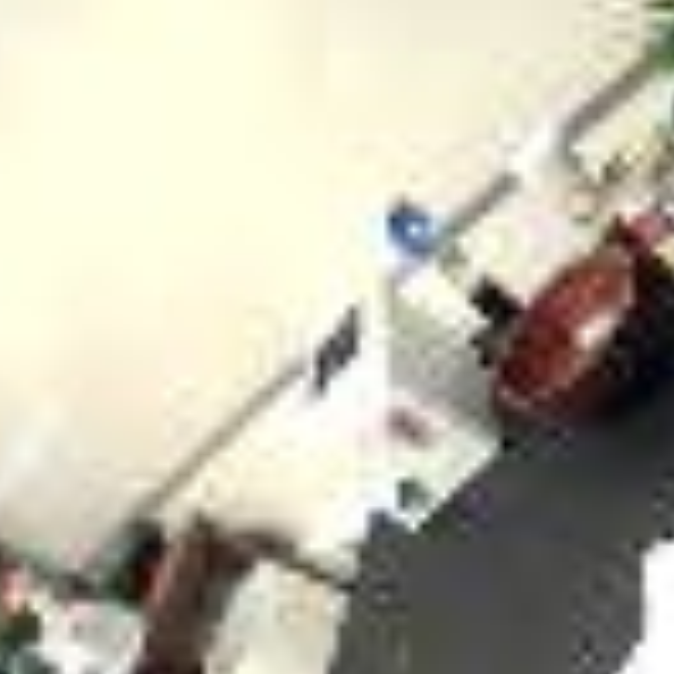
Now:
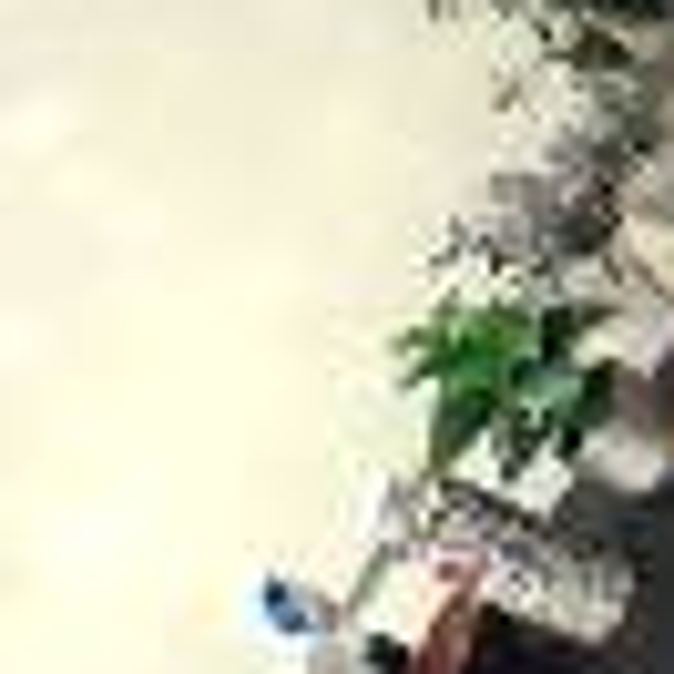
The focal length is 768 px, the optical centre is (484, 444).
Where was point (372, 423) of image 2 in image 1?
[511, 80]
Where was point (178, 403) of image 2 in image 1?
[311, 9]
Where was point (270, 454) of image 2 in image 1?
[390, 85]
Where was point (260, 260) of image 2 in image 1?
out of view
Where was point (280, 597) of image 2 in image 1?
[412, 221]
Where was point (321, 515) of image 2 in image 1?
[418, 161]
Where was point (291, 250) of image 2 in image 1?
out of view
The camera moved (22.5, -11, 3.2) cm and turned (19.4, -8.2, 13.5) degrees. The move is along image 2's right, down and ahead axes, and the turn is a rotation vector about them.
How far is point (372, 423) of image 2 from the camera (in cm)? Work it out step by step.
In image 1: (511, 80)
Lens distortion: too large to triangulate
Depth by eye ≈ 90.1 cm
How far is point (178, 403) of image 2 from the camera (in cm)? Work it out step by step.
In image 1: (311, 9)
Lens distortion: too large to triangulate
Depth by eye ≈ 91.3 cm
